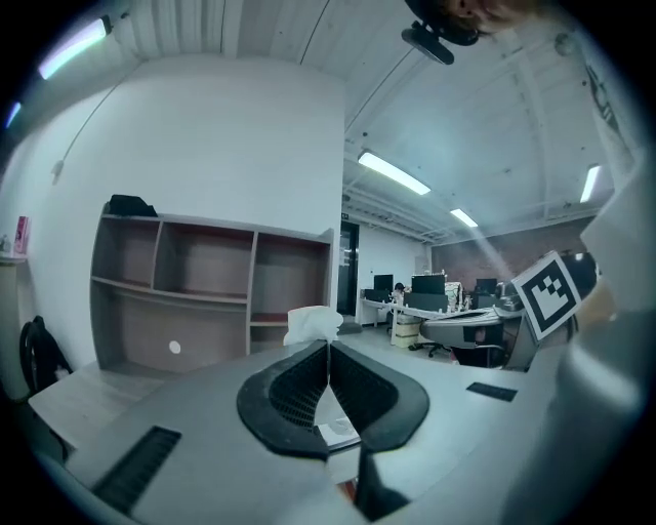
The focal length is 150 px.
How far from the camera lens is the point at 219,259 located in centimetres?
50.0

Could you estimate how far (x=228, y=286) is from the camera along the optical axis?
0.504 metres

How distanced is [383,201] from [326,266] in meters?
2.708

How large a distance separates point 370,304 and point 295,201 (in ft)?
10.182

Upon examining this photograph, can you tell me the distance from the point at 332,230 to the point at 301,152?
1.533 feet

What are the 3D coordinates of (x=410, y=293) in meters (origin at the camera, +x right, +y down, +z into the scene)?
(1.378, 0.527, 2.329)

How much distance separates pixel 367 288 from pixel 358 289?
0.269 meters

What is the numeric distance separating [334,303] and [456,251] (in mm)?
5037

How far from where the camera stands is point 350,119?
1.320m

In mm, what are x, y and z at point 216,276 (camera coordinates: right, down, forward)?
(-402, 53, 490)

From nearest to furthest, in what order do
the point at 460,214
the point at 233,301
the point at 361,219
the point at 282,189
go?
the point at 233,301, the point at 282,189, the point at 460,214, the point at 361,219

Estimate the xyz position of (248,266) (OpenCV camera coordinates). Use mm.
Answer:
(-296, 16, 544)

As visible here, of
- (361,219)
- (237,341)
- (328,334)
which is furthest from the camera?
(361,219)

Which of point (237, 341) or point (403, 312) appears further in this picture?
point (403, 312)

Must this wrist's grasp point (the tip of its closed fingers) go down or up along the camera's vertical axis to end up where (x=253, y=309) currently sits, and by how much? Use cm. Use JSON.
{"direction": "down", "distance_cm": 12.4}

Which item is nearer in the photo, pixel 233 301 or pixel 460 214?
pixel 233 301

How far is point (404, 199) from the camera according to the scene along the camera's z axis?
2771 mm

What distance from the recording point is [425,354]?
2.018 meters

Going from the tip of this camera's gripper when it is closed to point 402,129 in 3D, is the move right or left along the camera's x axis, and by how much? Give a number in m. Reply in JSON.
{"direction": "right", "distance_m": 0.858}

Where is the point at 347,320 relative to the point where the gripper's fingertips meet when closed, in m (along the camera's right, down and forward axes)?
(0.495, 1.357, 3.430)

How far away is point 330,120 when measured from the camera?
0.758m

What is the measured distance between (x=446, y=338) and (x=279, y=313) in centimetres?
54.5

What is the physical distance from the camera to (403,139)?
147.6cm

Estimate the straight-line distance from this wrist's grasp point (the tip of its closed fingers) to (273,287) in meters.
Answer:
0.512

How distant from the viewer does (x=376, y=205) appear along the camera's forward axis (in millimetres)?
2894

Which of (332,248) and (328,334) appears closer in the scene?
(328,334)

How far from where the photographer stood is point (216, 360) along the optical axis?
45.1 centimetres
